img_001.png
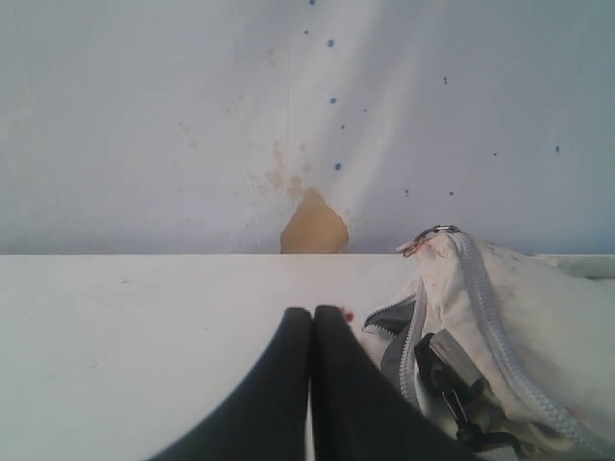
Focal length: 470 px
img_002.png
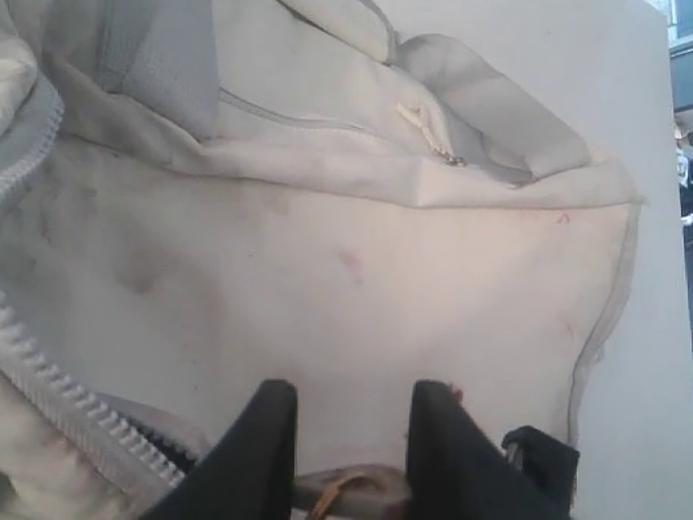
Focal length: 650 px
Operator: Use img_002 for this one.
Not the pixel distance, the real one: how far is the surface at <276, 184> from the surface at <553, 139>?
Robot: That's roughly 162 millimetres.
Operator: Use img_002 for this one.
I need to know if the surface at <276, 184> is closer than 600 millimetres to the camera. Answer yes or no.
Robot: yes
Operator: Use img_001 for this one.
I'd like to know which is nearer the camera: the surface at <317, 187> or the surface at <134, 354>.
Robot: The surface at <134, 354> sits closer.
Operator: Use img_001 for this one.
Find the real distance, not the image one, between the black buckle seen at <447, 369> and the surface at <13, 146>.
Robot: About 741 millimetres.
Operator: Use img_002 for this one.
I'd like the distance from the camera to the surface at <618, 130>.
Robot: Close to 662 millimetres.
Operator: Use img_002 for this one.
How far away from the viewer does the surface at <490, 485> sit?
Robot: It's about 83 millimetres away.
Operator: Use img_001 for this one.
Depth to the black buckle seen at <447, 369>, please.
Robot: 312 millimetres, roughly.
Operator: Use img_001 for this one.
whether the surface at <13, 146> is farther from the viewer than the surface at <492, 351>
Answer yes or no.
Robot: yes
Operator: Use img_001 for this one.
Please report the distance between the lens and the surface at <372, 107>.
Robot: Somewhere near 730 millimetres.
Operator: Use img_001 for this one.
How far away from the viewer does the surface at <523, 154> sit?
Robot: It's 756 millimetres away.
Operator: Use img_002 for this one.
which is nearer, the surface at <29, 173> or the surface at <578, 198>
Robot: The surface at <29, 173>, it seems.
